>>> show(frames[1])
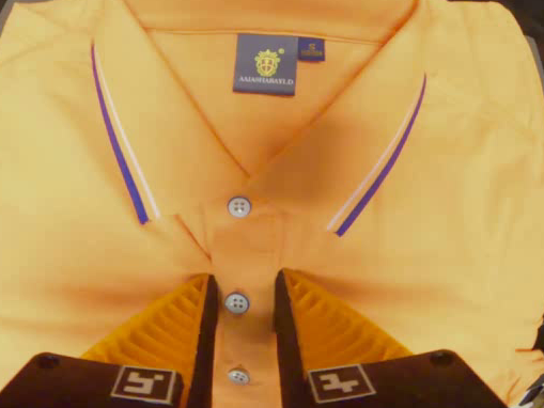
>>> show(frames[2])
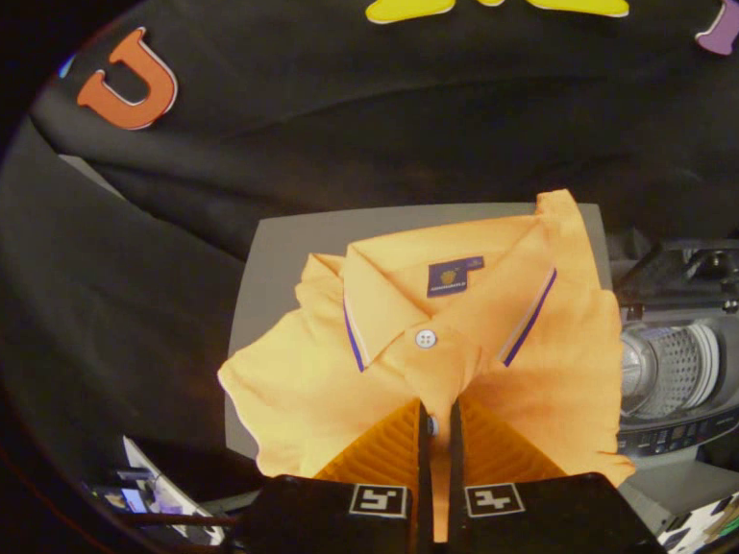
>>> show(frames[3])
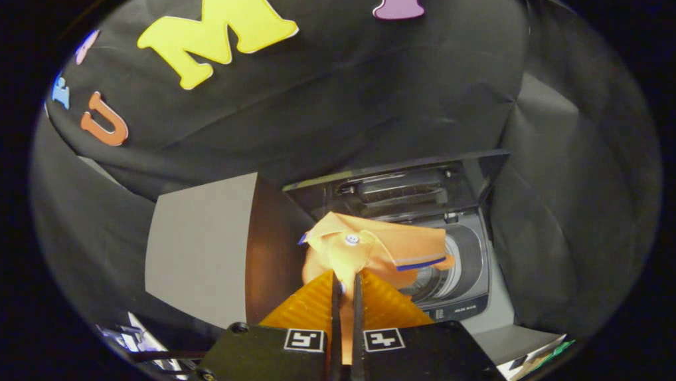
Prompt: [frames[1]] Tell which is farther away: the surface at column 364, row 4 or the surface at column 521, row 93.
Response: surface at column 521, row 93

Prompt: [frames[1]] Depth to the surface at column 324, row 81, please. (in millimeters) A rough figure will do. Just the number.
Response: 136

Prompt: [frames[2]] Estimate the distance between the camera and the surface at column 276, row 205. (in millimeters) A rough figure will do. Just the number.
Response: 881

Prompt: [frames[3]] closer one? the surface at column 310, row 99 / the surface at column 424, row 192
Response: surface at column 424, row 192

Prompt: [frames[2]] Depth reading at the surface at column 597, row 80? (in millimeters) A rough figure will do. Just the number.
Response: 296

